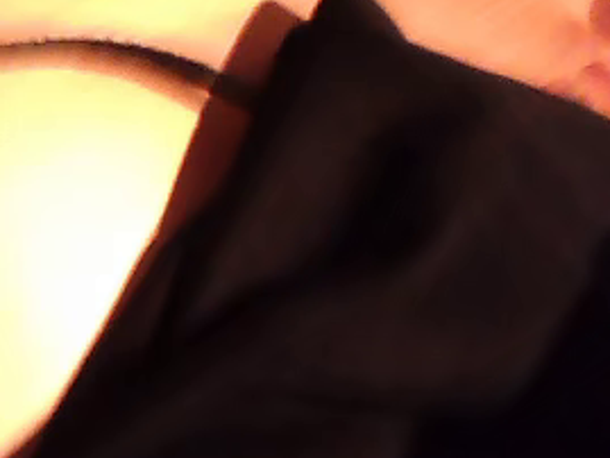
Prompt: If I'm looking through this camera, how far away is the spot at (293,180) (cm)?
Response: 24.6 cm

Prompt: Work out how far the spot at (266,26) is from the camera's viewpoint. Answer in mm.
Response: 248 mm

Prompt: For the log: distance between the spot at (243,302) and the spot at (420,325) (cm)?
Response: 4.6 cm

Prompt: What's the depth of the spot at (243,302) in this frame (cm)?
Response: 23.5 cm

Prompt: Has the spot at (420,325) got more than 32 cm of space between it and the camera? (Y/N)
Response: N

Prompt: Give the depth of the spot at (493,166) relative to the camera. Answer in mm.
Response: 263 mm

